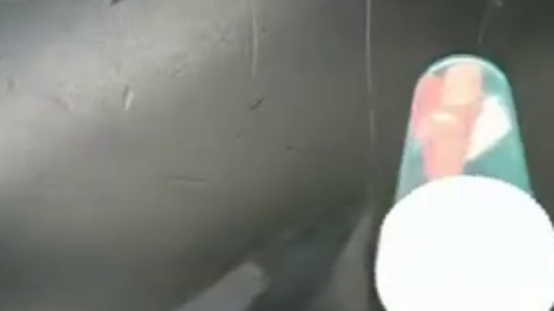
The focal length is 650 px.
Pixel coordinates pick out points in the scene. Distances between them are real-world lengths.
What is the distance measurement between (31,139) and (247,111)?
0.196 feet

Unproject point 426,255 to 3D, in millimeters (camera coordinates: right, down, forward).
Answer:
(20, 13, 85)

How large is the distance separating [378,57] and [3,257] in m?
0.129

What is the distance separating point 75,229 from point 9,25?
0.060m

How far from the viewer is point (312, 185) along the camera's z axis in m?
0.171

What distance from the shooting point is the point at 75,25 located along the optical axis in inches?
6.46

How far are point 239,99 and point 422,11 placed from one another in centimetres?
5.0

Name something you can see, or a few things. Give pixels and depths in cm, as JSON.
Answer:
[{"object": "scratched black table", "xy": [71, 27], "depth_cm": 16.4}]

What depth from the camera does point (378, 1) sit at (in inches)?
5.52

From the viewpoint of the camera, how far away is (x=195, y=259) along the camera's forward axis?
19.4 centimetres

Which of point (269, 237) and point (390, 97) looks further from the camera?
point (269, 237)

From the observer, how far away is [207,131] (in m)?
0.170

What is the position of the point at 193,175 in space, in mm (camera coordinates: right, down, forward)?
(-20, 5, 178)

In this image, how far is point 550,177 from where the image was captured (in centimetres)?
15.2

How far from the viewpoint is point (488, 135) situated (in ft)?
0.316

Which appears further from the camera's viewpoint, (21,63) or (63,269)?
(63,269)

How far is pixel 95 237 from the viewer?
19.8cm

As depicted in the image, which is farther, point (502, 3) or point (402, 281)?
point (502, 3)
